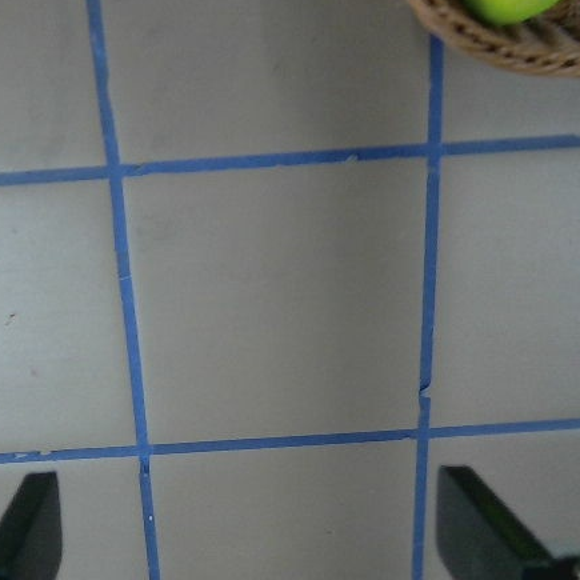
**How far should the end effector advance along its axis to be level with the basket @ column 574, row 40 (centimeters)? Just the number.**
25.2

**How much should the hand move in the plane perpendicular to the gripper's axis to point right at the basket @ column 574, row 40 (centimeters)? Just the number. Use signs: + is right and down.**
22.9, -17.7

